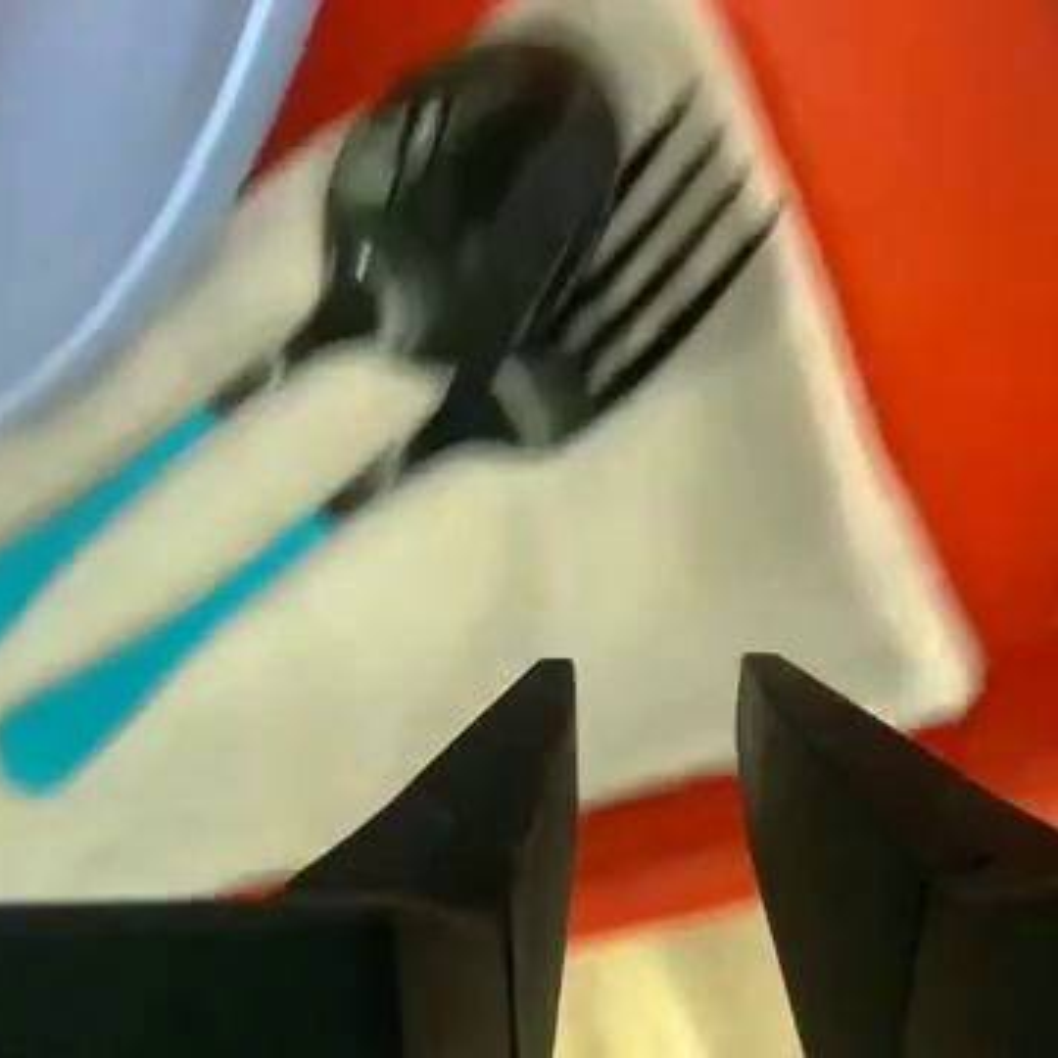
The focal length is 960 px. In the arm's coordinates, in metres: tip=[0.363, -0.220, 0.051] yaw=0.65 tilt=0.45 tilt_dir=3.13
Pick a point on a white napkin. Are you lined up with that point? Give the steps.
White napkin: pixel (703, 542)
Spot straight below the gripper: (733, 621)
Offset right in the picture ≈ -0.005 m
Offset up in the picture ≈ 0.013 m
Picture right, in the arm's axes = (cos(yaw), sin(yaw)) = (cos(0.65), sin(0.65)) = (0.796, 0.605)
Picture up, in the arm's axes = (-sin(yaw), cos(yaw)) = (-0.605, 0.796)
Move = offset right × picture right + offset up × picture up = -0.005 × (0.796, 0.605) + 0.013 × (-0.605, 0.796) = (-0.012, 0.007) m
Target = tip + move = (0.363, -0.220) + (-0.012, 0.007) = (0.351, -0.213) m
Length of the move = √((-0.012)² + 0.007²) = 0.014 m
Lined up (within 0.02 m)? 0.014 < 0.02, so yes
